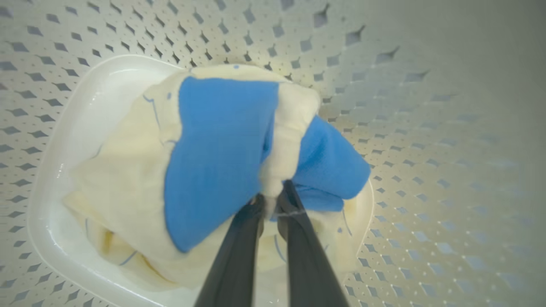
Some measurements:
Compared with the spot at 57,106, is the spot at 74,13 farther from the camera?
=> No.
For this image, determine the depth of the spot at 39,194. (in cm)
=> 16.1
what is distance between the spot at 39,194 and the spot at 57,106
(in cm)
=> 7.4
